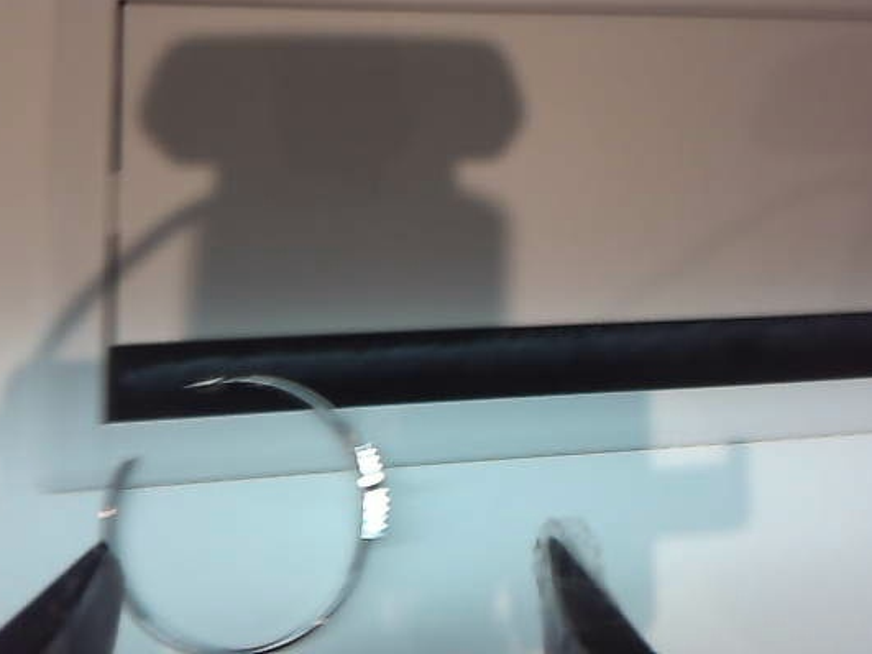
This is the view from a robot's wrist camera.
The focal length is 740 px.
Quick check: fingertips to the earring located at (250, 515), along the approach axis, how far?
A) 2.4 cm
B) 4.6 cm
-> B)
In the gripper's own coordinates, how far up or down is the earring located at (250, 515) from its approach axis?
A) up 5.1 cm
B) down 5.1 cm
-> B)
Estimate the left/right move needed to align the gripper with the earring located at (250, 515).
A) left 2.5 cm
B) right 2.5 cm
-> A)
